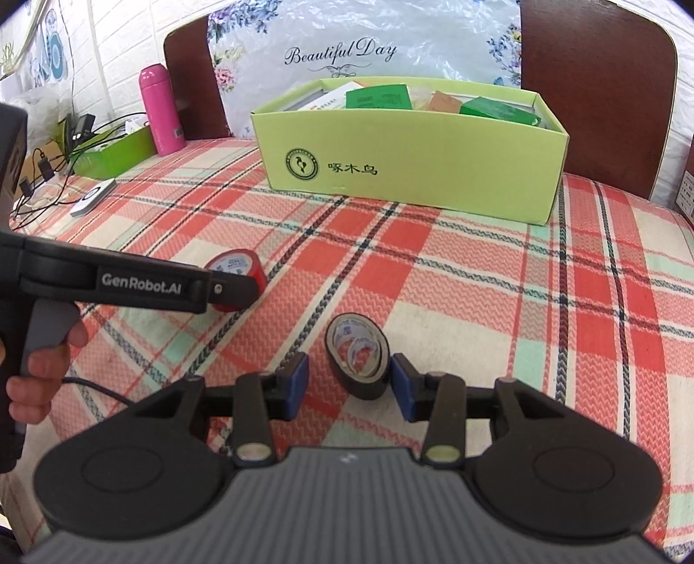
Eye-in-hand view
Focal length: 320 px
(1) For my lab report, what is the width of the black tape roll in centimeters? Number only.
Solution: 2.4
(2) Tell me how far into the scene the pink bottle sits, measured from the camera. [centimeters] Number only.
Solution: 49.4
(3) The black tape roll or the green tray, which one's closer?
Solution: black tape roll
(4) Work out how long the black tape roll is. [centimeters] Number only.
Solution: 4.1
